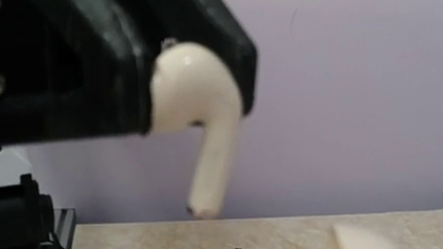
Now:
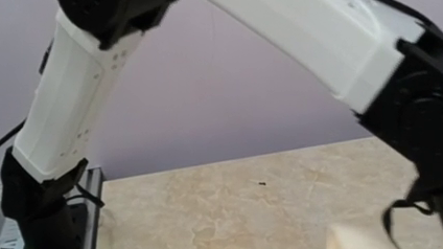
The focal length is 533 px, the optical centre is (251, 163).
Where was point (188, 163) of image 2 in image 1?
[164, 217]
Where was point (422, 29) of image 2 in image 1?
moved
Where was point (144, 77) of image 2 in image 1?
hidden
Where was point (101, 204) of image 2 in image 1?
out of view
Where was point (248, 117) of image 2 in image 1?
[231, 179]
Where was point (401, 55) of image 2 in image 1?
moved
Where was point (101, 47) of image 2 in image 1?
moved
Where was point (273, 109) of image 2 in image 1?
[257, 174]
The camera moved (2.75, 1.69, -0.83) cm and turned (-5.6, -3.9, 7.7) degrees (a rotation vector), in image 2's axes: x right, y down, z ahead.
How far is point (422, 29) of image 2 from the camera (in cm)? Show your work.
Same point in image 1: it moved, so can't triangulate
Depth ≈ 31.9 cm
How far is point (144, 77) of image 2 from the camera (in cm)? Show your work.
Same point in image 1: hidden, so can't triangulate
Depth ≈ 77.7 cm
